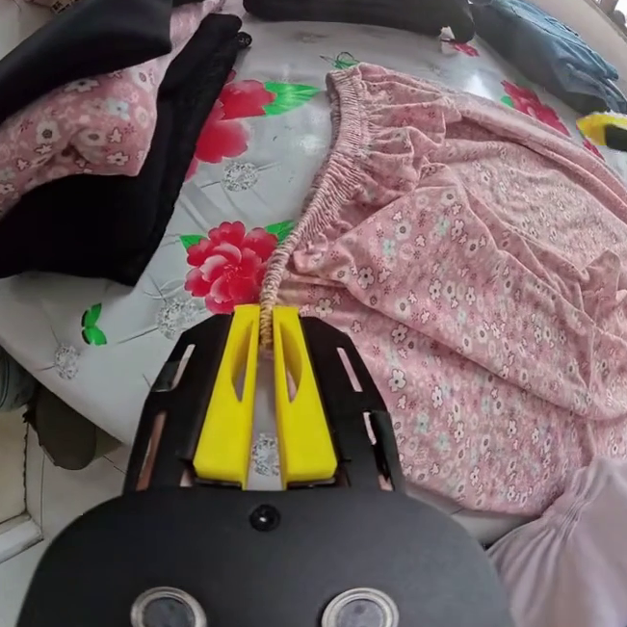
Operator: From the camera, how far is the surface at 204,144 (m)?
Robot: 0.201
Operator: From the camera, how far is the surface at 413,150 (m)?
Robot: 0.166
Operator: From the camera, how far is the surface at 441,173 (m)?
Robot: 0.188
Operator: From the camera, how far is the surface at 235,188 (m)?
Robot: 0.196
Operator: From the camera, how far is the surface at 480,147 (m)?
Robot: 0.214
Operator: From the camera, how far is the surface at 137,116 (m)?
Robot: 0.080
